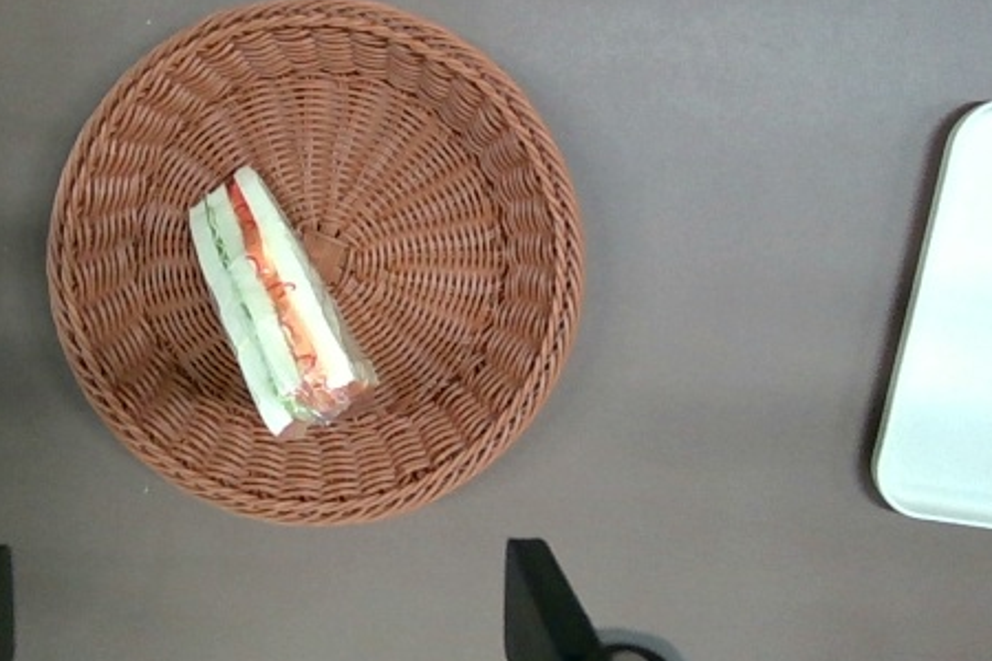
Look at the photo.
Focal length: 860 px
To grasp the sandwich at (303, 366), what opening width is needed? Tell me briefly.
Roughly 54 millimeters.
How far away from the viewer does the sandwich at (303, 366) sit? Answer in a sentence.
I'd estimate 409 millimeters.
